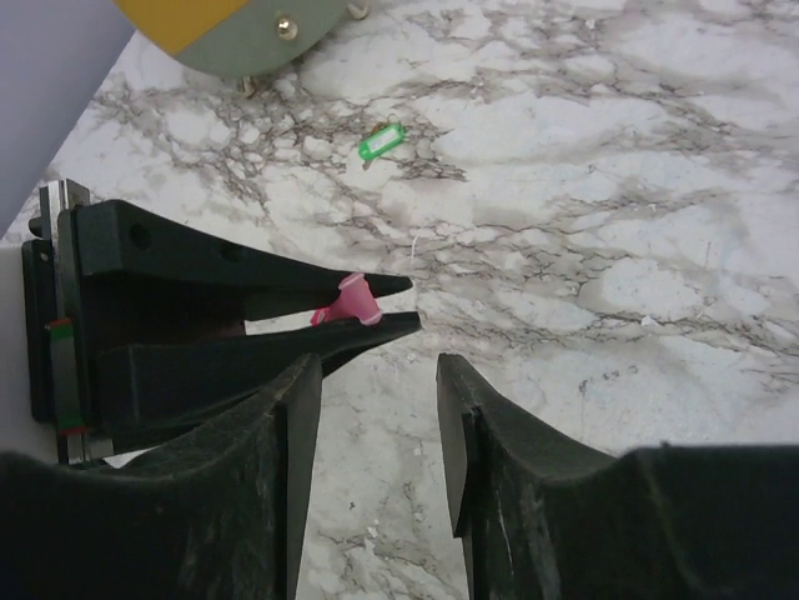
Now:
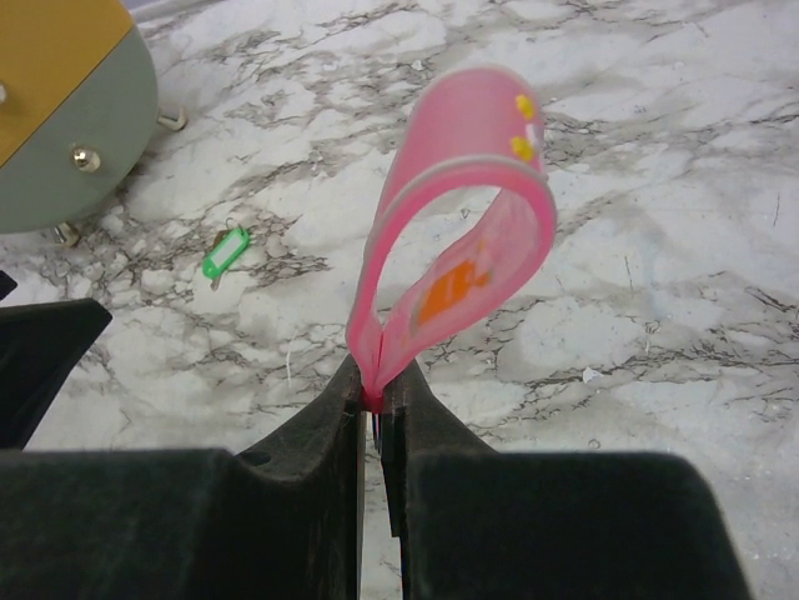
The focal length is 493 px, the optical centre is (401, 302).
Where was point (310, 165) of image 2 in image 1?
[470, 87]
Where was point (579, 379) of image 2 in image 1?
[638, 322]
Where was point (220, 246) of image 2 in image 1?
[377, 135]
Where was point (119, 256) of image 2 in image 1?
[287, 118]
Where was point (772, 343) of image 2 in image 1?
[796, 339]
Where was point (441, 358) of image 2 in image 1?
[537, 275]
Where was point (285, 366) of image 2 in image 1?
[410, 246]
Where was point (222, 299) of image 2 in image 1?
[370, 179]
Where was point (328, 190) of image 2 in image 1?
[481, 115]
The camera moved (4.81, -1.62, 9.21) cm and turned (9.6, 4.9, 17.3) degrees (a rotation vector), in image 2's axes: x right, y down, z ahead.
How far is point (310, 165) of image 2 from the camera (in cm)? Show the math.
Same point in image 1: (470, 87)
Lens distortion: small
Without the rotation = (470, 87) rotated by (-9.6, -4.9, -17.3) degrees = (374, 175)
Parallax in x = 374 − 310 = 64 px
Pixels from centre = 374 − 401 = -27 px
Depth = (focal length × move right − pixels from centre × move ahead) ÷ parallax = (493 × 4.81 − (-27) × 9.21) ÷ 64 = (2371.33 − (-248.67)) ÷ 64 = 2620 ÷ 64 = 40.9 cm
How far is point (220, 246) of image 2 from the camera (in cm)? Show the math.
Same point in image 1: (377, 135)
Lens distortion: small
Without the rotation = (377, 135) rotated by (-9.6, -4.9, -17.3) degrees = (302, 241)
Parallax in x = 302 − 220 = 82 px
Pixels from centre = 302 − 401 = -99 px
Depth = (focal length × move right − pixels from centre × move ahead) ÷ parallax = (493 × 4.81 − (-99) × 9.21) ÷ 82 = (2371.33 − (-911.79)) ÷ 82 = 3283.12 ÷ 82 = 40.0 cm
